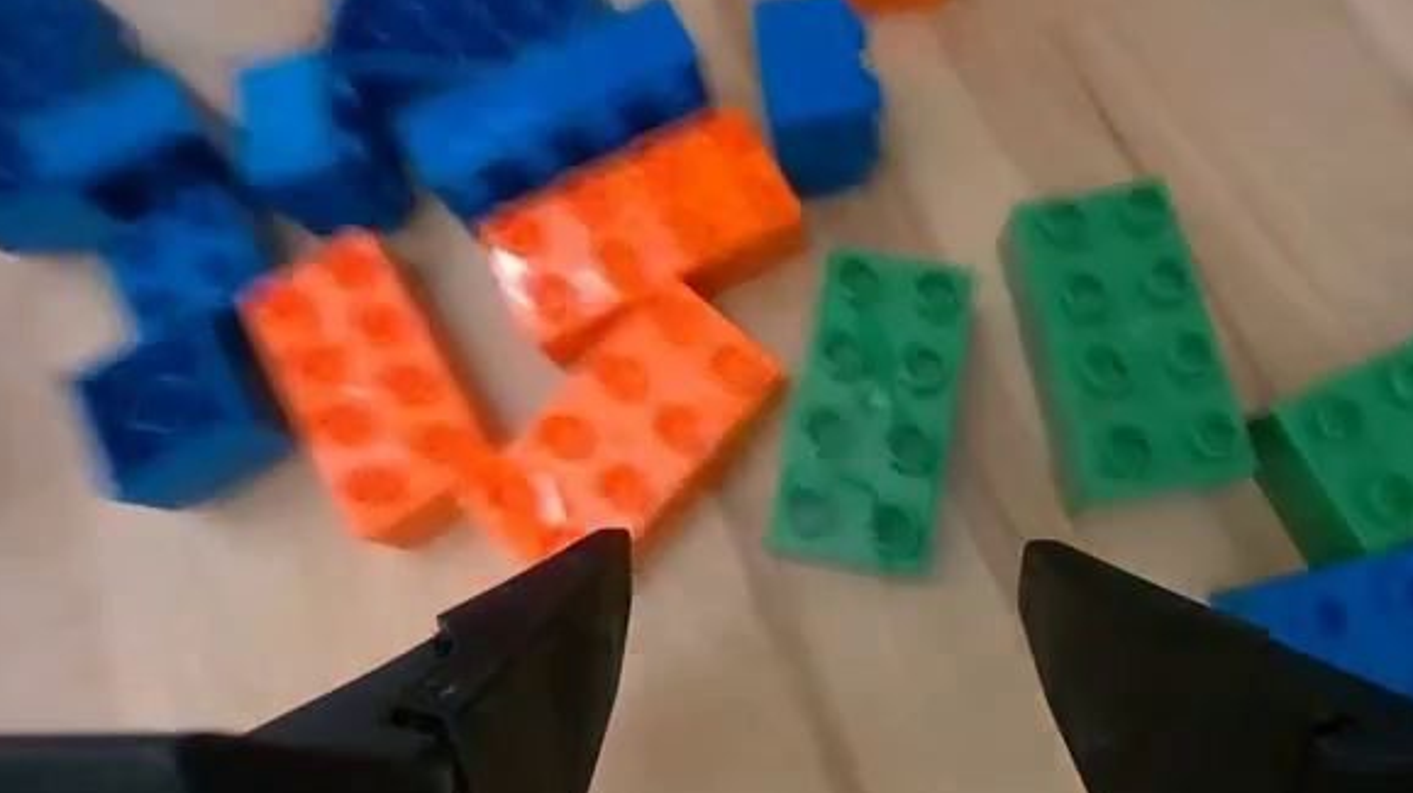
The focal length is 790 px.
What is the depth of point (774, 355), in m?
0.18
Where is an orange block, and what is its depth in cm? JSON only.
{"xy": [379, 406], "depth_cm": 16.6}
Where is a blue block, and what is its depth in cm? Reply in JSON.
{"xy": [818, 84], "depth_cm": 16.2}
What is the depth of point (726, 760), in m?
0.16
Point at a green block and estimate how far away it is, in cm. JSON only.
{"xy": [877, 389], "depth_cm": 15.7}
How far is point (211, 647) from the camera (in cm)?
17.6
